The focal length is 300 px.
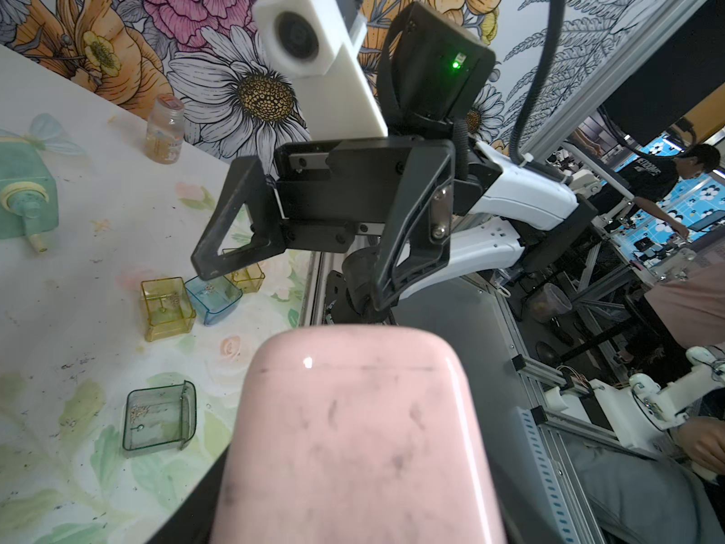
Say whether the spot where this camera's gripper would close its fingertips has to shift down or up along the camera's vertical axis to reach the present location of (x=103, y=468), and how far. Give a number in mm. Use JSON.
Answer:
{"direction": "down", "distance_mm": 113}

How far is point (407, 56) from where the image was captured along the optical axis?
0.207 meters

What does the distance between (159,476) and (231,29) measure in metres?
0.604

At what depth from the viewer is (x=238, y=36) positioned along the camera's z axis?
1.676 ft

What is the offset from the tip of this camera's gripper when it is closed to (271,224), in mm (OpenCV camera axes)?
(-62, -79, 114)

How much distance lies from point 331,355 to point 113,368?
35.7 cm

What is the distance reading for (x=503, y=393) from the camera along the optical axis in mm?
648

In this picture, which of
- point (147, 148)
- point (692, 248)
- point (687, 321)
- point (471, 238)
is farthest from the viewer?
point (692, 248)

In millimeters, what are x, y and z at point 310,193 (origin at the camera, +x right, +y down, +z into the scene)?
(-35, -50, 205)

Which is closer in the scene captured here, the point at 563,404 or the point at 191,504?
the point at 191,504

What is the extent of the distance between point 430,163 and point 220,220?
114mm

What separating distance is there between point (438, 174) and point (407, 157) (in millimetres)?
22

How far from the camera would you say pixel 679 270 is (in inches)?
91.58

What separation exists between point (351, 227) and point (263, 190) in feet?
0.204

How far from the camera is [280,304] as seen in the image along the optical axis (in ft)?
1.543

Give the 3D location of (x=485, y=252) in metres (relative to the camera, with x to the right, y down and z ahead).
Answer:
(0.174, -0.027, 0.436)

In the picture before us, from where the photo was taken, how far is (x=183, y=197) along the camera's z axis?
0.490 metres

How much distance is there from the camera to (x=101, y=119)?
0.493 meters

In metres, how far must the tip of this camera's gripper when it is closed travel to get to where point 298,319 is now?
0.389

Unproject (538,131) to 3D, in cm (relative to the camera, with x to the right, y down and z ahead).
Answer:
(35.3, -26.5, 61.0)

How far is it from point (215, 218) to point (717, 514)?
110.2 cm

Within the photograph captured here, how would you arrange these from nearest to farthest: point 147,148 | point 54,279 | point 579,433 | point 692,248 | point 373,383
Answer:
point 373,383
point 54,279
point 147,148
point 579,433
point 692,248

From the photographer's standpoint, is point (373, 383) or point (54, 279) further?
point (54, 279)

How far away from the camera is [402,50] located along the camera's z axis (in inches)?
8.26

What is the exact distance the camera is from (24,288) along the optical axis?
1.015ft

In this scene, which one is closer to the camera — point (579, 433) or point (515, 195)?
point (515, 195)

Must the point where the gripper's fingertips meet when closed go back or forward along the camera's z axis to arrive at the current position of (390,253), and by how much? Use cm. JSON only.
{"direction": "forward", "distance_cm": 3.6}
